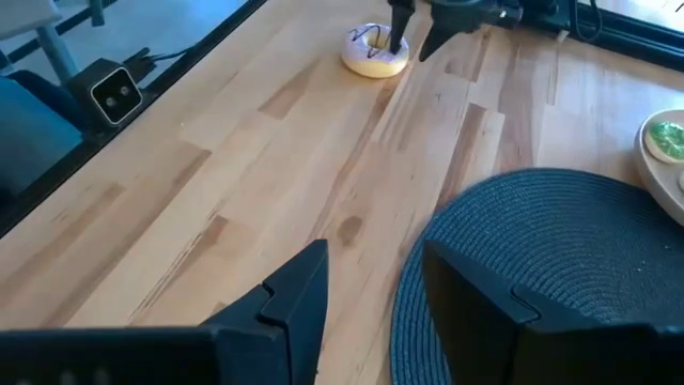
tool tip to the beige plate at (658, 174) along axis	25 centimeters
lateral gap from the fingertips to the beige plate at (658, 174)	Right: 32 centimeters
finger-to-white-frosted donut at (369, 59) gap	35 centimeters
